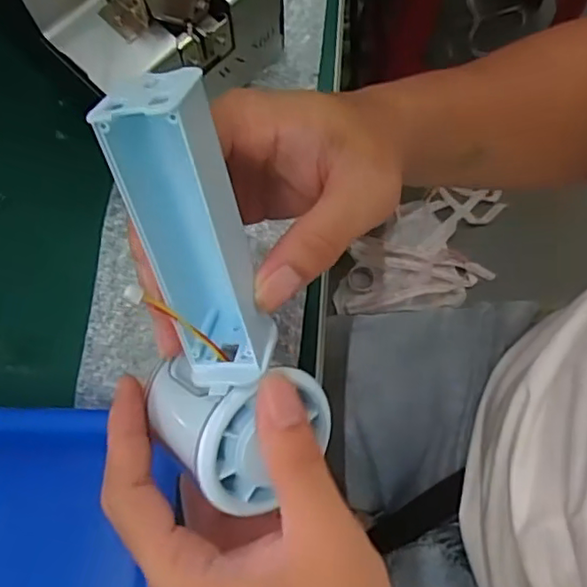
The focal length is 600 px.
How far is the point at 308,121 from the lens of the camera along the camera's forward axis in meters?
0.225

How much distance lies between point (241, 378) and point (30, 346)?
199 millimetres

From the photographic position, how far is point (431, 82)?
293mm

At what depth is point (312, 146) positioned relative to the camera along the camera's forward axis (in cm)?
22.4

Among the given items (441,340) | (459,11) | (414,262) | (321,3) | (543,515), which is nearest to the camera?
(543,515)

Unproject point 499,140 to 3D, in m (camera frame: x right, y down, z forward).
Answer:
(0.107, -0.080, 0.315)

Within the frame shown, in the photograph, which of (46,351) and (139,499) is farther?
(46,351)

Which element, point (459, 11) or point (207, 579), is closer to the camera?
point (207, 579)

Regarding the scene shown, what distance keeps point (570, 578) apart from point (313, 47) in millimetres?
351

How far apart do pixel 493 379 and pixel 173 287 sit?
309 millimetres

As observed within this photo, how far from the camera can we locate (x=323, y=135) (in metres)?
0.225

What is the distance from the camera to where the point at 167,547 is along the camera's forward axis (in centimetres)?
21.5

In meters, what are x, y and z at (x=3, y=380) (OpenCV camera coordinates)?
(-0.168, 0.051, 0.351)

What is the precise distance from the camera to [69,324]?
13.93 inches

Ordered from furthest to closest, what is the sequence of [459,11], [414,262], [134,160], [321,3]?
[459,11] → [414,262] → [321,3] → [134,160]

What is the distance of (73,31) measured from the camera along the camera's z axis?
0.312 m

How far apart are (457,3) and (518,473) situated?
3.897 feet

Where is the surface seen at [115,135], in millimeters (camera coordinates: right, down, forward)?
(-49, -43, 165)

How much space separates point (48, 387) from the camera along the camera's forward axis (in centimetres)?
35.1

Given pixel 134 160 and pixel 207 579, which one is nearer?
pixel 134 160

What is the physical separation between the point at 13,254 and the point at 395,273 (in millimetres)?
825

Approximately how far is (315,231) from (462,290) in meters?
0.942

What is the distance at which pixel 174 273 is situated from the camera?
200 millimetres
